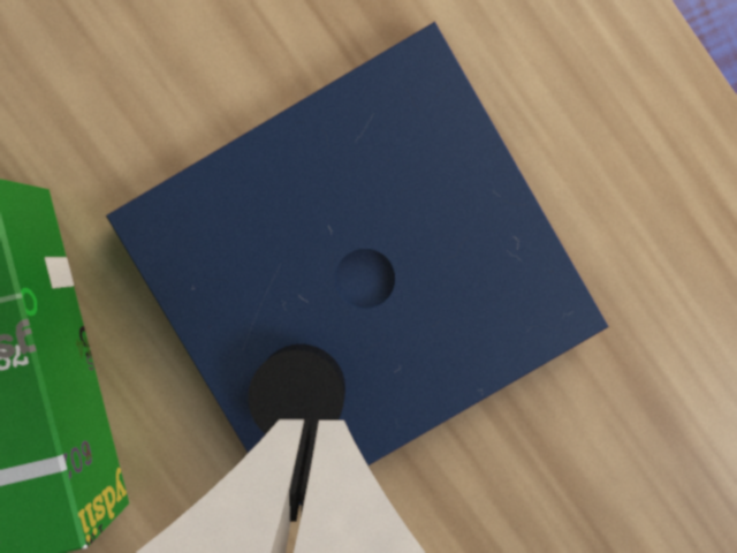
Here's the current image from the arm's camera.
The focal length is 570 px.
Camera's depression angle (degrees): 88
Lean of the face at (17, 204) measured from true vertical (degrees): 0
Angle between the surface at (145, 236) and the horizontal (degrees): 0
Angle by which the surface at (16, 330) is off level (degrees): 0
